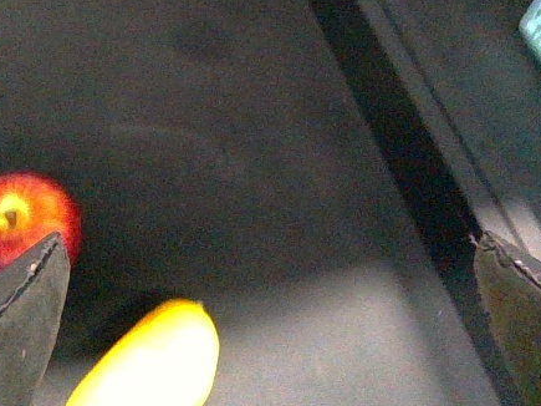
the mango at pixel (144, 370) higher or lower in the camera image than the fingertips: lower
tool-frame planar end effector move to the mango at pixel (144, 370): 51 mm left, then 180 mm down
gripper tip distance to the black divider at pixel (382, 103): 389 mm
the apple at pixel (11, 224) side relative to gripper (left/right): left
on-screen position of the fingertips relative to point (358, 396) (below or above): above
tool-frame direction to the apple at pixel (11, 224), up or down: down
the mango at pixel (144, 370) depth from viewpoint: 272 mm
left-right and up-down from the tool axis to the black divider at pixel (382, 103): 140 mm right, then 137 mm down
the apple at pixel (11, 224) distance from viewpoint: 278 mm
